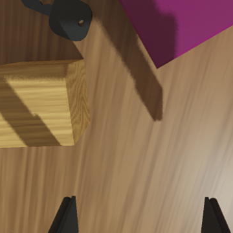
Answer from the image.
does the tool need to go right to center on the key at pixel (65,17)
Nope.
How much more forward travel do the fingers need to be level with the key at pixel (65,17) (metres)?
Around 0.060 m.
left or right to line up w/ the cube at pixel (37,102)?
Left.
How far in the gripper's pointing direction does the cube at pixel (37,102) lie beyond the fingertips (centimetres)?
Around 2.0 cm.
